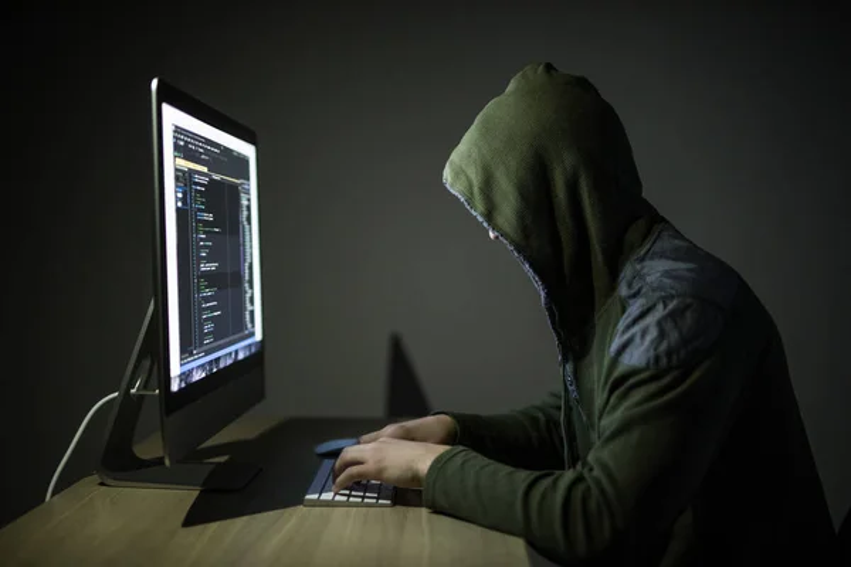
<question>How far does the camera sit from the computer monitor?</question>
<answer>4.9 ft</answer>
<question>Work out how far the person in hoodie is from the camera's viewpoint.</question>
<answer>4.3 ft</answer>
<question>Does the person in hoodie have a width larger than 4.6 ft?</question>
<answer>Nope</answer>
